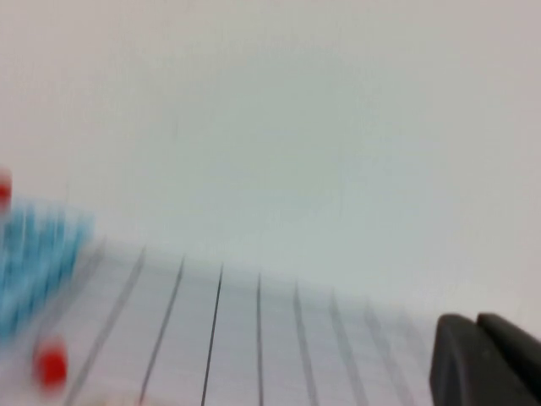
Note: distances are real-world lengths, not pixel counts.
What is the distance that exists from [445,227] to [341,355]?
23.6 cm

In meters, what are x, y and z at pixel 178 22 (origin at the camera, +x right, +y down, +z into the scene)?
(-0.094, -0.207, 0.570)

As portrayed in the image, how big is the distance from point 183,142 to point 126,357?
0.890 ft

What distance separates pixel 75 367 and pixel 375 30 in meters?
0.460

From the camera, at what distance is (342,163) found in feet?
2.033

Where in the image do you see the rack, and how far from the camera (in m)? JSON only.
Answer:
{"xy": [34, 263], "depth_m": 0.440}

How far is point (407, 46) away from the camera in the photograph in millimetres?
585

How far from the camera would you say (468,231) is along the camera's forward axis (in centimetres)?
65.2

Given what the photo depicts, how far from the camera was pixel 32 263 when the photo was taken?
1.437ft

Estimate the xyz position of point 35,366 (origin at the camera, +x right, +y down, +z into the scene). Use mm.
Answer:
(-172, 119, 388)

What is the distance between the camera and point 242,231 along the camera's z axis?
640 mm

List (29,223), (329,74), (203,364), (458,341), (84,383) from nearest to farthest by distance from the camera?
(458,341) < (84,383) < (203,364) < (29,223) < (329,74)

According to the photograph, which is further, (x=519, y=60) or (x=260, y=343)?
(x=519, y=60)

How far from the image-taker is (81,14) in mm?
565

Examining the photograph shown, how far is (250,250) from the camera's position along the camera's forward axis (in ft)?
2.125

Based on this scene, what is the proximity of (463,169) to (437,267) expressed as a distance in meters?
0.131

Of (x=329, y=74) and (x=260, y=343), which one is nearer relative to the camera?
(x=260, y=343)

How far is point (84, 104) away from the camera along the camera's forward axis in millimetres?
591
